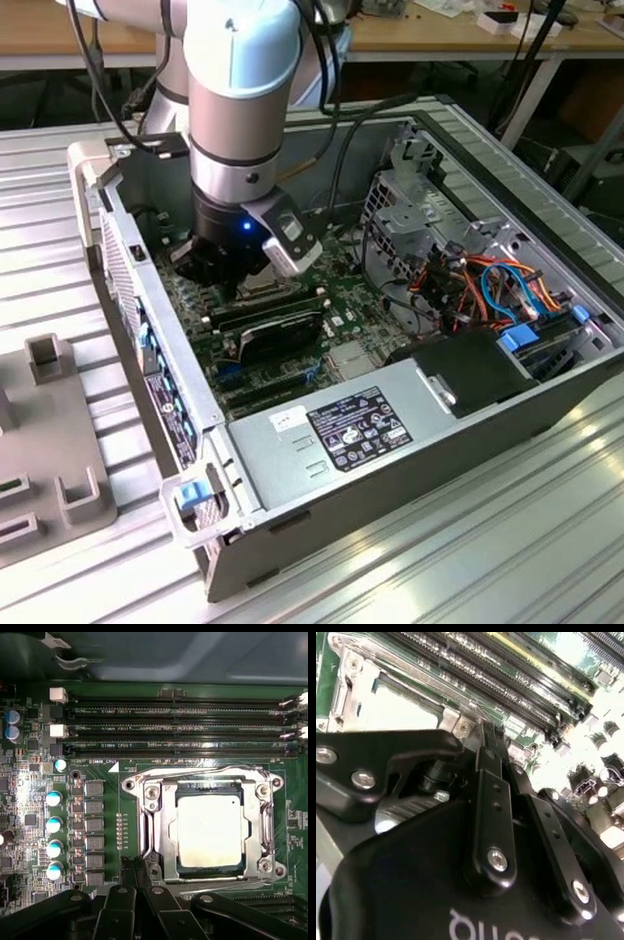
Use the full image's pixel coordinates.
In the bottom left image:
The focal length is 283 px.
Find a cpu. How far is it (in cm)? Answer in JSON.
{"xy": [208, 829], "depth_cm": 16.8}
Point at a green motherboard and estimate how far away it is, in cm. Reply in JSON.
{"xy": [20, 783], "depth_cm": 16.8}
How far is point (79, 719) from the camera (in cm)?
16.6
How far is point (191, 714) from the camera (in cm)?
17.6
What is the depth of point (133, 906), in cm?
9.8
